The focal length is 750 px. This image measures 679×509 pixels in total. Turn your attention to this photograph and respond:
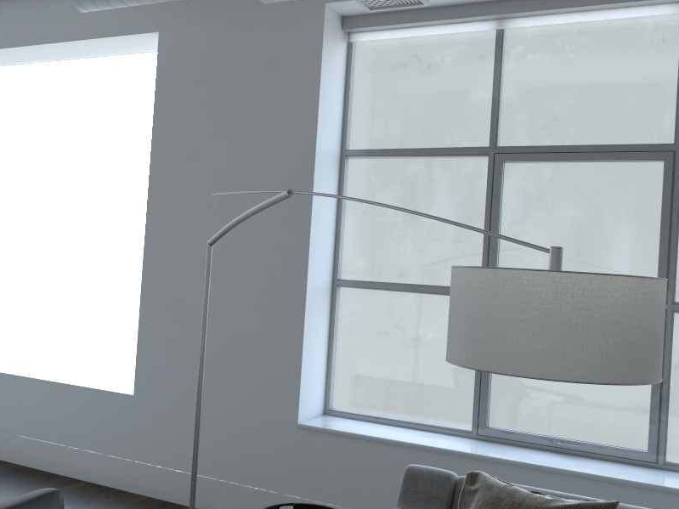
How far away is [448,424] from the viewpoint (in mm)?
16442

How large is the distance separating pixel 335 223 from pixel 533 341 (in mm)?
3100

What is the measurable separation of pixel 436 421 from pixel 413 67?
8.06 metres

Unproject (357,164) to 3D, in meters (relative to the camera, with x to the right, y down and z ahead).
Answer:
(0.39, -2.00, 16.74)

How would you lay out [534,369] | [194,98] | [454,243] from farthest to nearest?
1. [454,243]
2. [194,98]
3. [534,369]

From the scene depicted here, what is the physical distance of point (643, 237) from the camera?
1897 centimetres

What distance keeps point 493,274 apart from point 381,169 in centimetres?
1557

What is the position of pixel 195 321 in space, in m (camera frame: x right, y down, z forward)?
(-0.86, 0.40, 4.47)

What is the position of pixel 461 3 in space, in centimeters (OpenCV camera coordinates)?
(66, -136, 410)

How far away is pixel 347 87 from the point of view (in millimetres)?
4490

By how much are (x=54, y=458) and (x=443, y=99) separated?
14.6 meters

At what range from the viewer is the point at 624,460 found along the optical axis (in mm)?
3747

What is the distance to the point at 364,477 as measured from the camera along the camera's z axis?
397cm

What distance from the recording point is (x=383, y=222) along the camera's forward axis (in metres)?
16.5

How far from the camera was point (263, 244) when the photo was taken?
4.31 m

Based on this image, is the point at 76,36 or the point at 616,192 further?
the point at 616,192

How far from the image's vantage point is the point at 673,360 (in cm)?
1825

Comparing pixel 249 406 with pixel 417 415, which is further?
pixel 417 415

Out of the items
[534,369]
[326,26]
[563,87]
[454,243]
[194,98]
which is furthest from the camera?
[563,87]

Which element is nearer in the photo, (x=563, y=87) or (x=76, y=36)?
(x=76, y=36)

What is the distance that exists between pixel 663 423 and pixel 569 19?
2080 mm

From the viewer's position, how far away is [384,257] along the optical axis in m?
16.7

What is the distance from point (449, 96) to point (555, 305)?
17.3 metres
